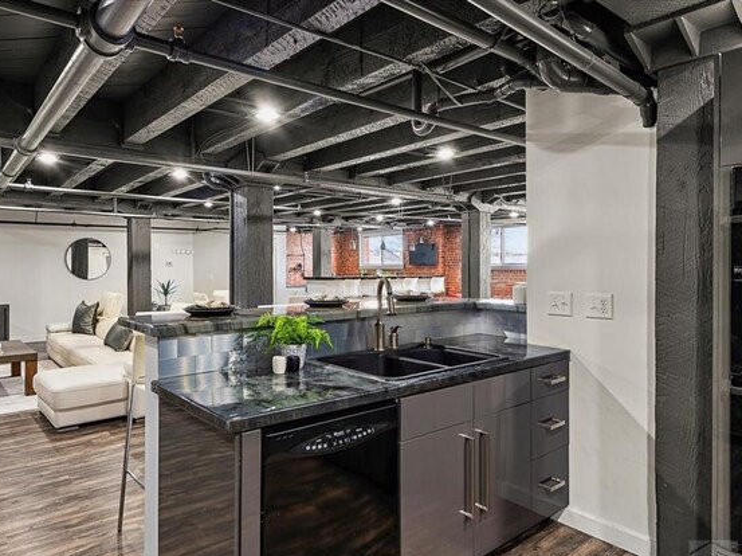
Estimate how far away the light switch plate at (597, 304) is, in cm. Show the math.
Edge pixels: (585, 306), (613, 306)
True size ≈ 14.5 cm
Size in the image = 613 - 585 = 28 px
Focal length ≈ 490 px
Depth = focal length * true size / size in the image = 490 * 14.5 / 28 = 253.8 cm
